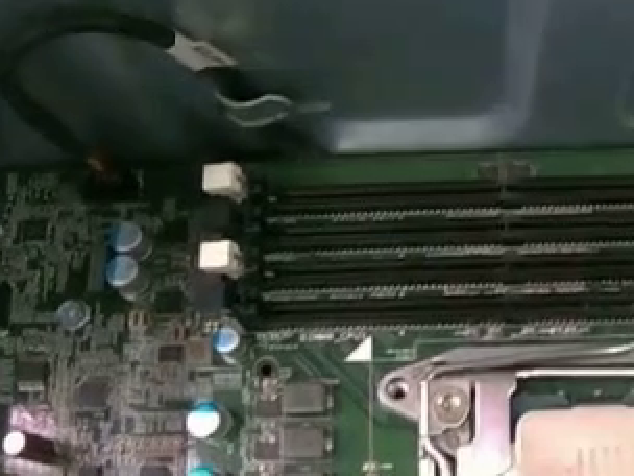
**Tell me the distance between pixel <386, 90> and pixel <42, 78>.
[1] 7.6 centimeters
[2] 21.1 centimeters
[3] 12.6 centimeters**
[1] 7.6 centimeters

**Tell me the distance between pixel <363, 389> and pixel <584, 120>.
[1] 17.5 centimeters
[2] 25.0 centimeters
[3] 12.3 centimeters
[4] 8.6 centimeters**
[4] 8.6 centimeters

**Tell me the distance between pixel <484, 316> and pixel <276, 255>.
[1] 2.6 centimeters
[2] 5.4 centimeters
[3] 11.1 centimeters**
[2] 5.4 centimeters

